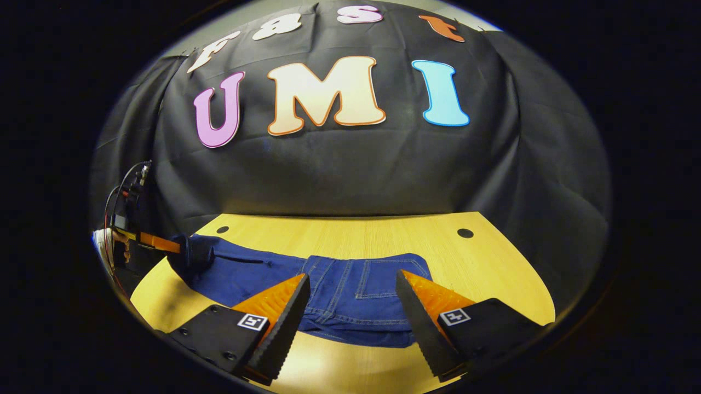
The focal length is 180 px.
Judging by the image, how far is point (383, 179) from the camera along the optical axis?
55.3 centimetres

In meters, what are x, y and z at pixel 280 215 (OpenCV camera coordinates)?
(-0.283, 0.063, 0.652)

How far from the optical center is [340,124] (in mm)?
473

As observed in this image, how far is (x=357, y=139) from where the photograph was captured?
0.492 metres

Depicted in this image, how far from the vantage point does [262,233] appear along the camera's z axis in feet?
1.781

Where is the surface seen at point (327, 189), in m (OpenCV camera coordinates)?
(-0.078, -0.044, 0.576)

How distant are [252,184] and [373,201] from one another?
1.467ft

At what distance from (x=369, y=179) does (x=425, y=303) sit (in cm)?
49.4

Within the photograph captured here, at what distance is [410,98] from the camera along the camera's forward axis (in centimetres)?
43.0

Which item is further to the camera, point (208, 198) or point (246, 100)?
point (208, 198)

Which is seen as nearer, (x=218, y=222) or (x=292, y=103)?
(x=292, y=103)

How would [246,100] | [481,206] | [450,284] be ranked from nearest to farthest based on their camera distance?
[450,284] → [246,100] → [481,206]

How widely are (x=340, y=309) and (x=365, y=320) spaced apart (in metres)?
0.046

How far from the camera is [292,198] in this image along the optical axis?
0.601m

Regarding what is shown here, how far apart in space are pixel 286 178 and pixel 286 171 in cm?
3.1

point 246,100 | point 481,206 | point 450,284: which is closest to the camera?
point 450,284

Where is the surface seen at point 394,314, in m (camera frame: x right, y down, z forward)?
(0.069, 0.206, 0.217)

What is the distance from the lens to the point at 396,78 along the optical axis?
0.401 m

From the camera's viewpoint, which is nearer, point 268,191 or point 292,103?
point 292,103

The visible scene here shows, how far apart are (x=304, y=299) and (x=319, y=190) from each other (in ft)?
1.605

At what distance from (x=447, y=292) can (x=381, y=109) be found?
1.722ft

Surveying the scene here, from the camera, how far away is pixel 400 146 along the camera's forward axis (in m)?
0.499

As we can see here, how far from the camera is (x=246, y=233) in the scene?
53.7 cm
